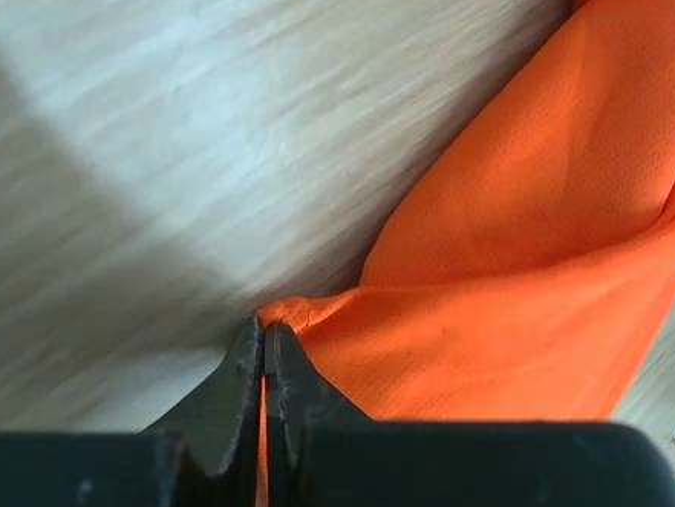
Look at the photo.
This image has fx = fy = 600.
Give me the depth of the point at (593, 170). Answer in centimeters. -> 16.3 cm
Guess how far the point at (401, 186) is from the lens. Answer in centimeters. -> 16.8 cm
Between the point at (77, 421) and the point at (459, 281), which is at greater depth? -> the point at (459, 281)
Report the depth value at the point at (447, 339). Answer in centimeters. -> 15.5 cm
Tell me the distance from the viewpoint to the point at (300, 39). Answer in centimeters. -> 12.9 cm
